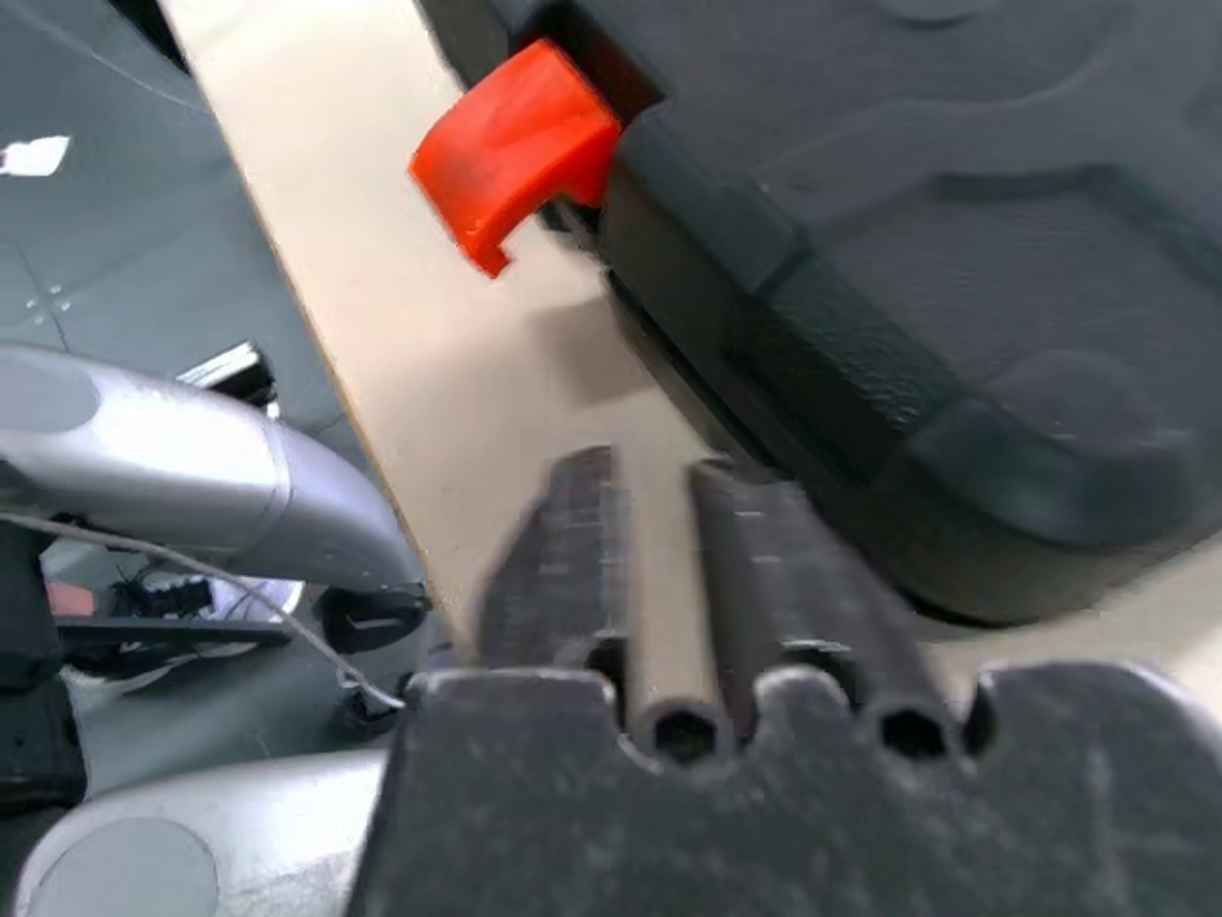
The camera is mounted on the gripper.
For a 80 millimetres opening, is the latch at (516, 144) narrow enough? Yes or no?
yes
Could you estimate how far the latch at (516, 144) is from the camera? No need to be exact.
137 millimetres
